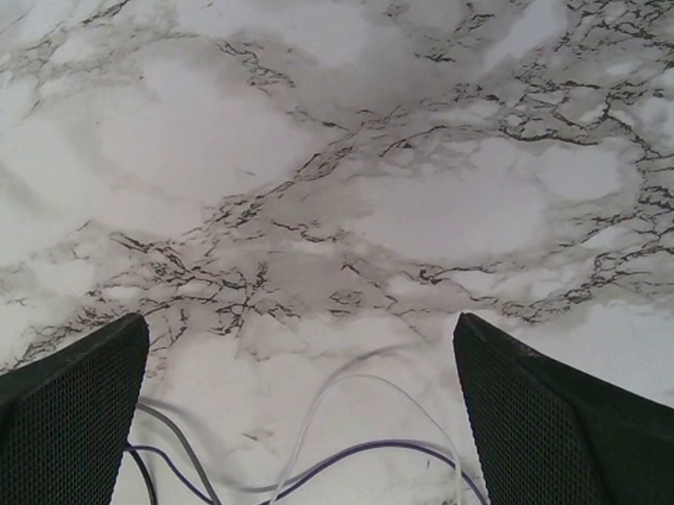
1. dist pixel 286,53 to pixel 475,110? (Unit: mm)
89 millimeters
2. Camera-to-pixel 475,110 range? (Unit: mm)
239 millimeters
3. Estimate how far from the lens pixel 286,53 is. (Unit: mm)
252 millimeters
4. Between pixel 345,484 and pixel 216,381, how far is it? (Unit: mm)
73 millimeters
